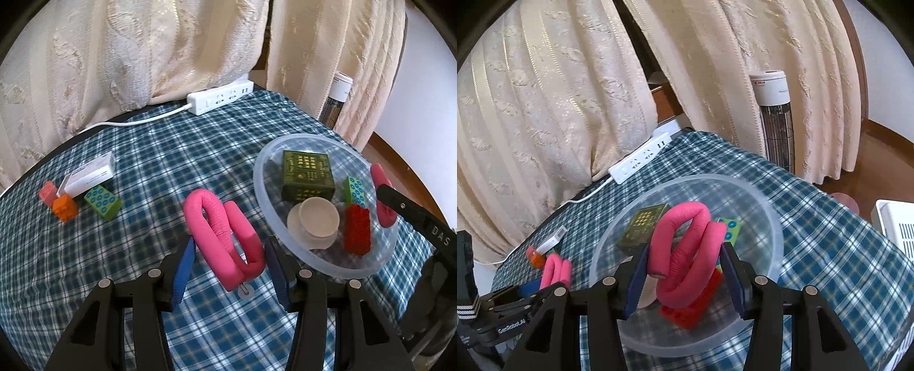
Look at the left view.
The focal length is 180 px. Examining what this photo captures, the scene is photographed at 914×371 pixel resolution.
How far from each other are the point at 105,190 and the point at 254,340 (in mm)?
243

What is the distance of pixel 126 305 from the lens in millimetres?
61

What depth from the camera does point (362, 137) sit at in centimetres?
101.1

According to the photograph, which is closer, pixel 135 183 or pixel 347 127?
pixel 135 183

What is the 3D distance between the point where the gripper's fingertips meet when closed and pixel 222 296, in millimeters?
63

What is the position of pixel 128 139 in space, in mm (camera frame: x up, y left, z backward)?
(102, 190, -280)

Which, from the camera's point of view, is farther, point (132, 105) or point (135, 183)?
point (132, 105)

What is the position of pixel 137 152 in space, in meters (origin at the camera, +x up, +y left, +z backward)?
(0.069, 0.152, -0.257)

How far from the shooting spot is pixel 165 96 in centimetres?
32.6

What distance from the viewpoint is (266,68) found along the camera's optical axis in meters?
0.410

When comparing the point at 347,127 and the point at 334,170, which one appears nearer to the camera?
the point at 334,170

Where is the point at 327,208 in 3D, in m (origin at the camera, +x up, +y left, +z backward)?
(-0.017, -0.109, -0.173)

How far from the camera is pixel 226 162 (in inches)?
9.83

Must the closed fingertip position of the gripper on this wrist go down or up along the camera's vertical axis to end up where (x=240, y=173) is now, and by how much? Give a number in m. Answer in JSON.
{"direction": "up", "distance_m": 0.062}

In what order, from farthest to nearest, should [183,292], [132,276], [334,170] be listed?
[334,170] → [132,276] → [183,292]

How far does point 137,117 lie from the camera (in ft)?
1.073

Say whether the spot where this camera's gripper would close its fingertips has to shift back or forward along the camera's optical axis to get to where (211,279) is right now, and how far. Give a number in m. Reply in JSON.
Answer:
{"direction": "forward", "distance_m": 0.022}

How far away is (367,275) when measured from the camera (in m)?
0.121

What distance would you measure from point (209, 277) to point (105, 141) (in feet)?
1.048

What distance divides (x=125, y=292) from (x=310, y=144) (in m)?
0.292

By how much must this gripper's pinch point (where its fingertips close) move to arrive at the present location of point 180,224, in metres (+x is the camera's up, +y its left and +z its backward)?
(0.001, 0.053, -0.056)

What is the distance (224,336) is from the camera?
4.70 inches

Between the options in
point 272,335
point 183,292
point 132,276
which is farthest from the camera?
point 132,276

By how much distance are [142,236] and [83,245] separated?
0.293 ft

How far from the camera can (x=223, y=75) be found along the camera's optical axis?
283 millimetres

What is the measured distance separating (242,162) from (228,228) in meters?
0.143

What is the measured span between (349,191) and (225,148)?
0.198 metres
